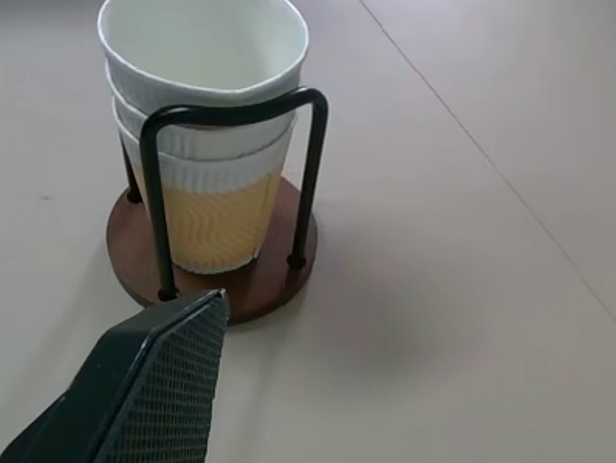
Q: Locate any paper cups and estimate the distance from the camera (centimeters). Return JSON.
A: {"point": [206, 92], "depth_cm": 20.0}
